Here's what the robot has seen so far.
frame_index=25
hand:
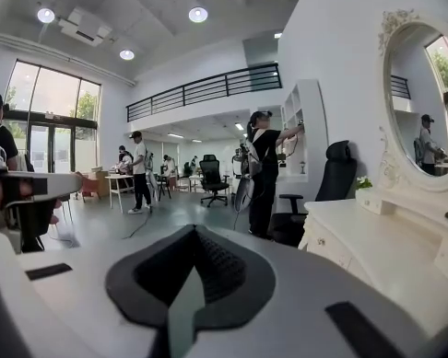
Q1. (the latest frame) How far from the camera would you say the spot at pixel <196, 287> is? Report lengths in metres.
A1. 0.97 metres, roughly.

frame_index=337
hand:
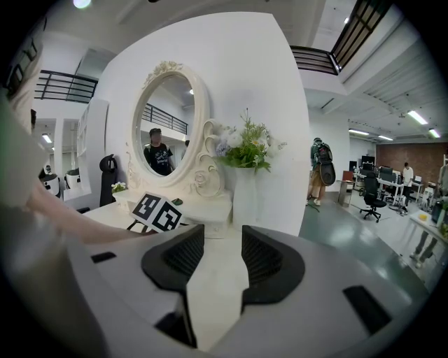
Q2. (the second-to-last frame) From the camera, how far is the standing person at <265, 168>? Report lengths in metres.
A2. Somewhere near 1.51 metres.

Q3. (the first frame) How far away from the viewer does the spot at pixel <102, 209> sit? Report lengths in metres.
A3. It's 2.38 metres away.

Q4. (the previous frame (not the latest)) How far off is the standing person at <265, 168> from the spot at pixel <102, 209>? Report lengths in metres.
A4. I get 3.32 metres.

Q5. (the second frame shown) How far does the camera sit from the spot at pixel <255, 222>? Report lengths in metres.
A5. Roughly 0.37 metres.

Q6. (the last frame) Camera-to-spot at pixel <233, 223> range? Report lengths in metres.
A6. 0.38 metres from the camera.

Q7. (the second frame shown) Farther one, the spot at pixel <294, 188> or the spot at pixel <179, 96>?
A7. The spot at pixel <179, 96> is the farther one.

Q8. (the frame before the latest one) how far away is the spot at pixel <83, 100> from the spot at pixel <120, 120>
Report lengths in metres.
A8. Best guess: 1.71 metres.

